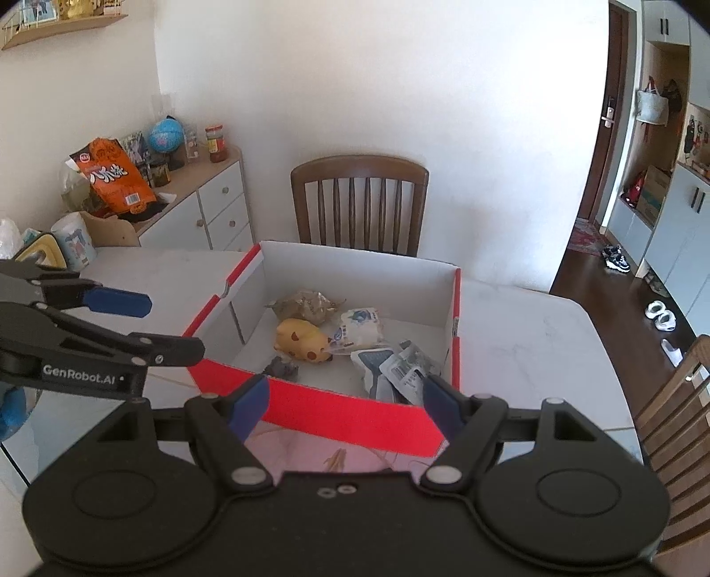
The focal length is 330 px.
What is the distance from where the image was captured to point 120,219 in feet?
2.095

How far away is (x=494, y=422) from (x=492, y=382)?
0.353m

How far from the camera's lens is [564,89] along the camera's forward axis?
71.7cm

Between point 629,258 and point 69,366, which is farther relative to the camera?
point 629,258

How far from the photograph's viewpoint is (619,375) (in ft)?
3.962

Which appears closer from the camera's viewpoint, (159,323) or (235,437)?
(235,437)

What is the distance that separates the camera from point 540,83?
0.734 m

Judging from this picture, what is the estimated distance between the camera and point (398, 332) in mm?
455

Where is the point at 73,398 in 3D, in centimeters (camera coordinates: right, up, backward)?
(-41.2, -14.3, -35.3)

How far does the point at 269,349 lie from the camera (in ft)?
1.418

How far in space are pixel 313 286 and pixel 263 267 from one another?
7.8 cm

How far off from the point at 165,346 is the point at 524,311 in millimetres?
506

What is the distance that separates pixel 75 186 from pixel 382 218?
1.002 m

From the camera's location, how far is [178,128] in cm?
98.2

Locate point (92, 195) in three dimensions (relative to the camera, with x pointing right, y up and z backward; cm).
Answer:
(-72.5, 30.5, -69.1)

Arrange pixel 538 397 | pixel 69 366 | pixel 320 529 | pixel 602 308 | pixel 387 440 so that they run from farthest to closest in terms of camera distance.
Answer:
pixel 602 308
pixel 538 397
pixel 387 440
pixel 69 366
pixel 320 529

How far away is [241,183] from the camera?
113.7 centimetres

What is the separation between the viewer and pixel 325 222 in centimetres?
113.7

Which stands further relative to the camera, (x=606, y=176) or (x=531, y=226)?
(x=606, y=176)

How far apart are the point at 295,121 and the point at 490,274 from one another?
0.944 m

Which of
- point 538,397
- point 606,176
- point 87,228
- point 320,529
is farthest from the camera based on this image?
point 606,176

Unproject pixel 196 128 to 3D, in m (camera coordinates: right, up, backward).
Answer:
(-0.580, 0.673, -1.046)

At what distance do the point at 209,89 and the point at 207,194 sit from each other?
43.8 centimetres
